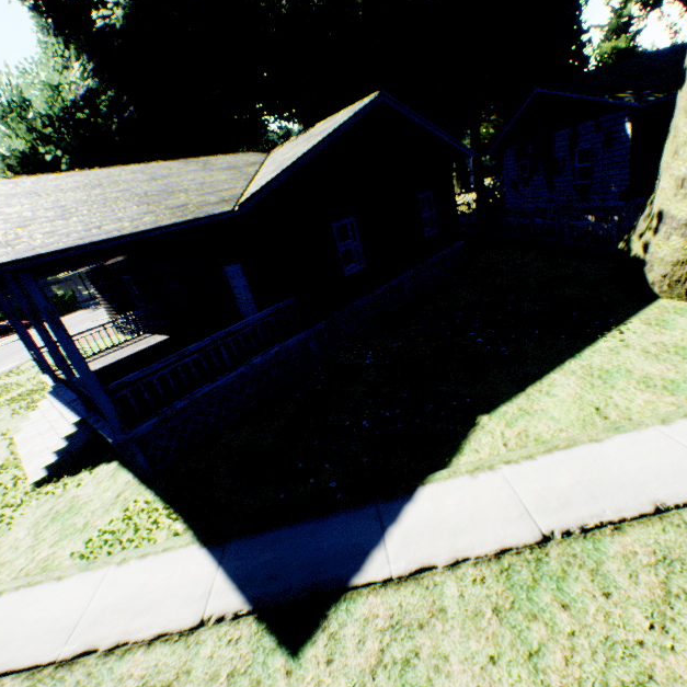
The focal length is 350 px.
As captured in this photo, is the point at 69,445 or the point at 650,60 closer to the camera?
the point at 69,445

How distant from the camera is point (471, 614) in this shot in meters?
3.37

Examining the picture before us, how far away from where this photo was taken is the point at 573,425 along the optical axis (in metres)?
5.39

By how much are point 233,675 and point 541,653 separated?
287 centimetres

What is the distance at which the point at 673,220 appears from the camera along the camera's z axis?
308 inches

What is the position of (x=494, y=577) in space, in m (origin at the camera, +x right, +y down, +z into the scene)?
(1.57, 2.43, 3.61)

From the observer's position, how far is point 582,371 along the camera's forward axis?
6567 millimetres

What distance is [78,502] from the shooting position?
7.01 m

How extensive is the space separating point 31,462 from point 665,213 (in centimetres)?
1637

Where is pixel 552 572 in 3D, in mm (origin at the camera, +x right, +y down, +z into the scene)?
(2114, 2309, 3512)

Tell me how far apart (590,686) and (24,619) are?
657 cm

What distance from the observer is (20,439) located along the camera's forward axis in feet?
34.2

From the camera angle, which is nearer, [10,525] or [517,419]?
[517,419]

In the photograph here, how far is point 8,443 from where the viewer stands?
10923 mm

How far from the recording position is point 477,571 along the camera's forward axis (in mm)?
3714

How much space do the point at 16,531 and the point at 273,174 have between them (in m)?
8.97

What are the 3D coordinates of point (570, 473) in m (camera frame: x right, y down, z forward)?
(2.94, 1.68, 4.51)

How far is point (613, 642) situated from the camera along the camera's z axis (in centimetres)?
291

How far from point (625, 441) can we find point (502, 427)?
5.19 ft

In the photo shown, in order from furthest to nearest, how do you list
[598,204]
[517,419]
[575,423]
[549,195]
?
[549,195] → [598,204] → [517,419] → [575,423]

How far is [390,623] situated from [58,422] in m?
9.80

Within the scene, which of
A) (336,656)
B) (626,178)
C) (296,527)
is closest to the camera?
(336,656)

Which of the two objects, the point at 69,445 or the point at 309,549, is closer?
the point at 309,549
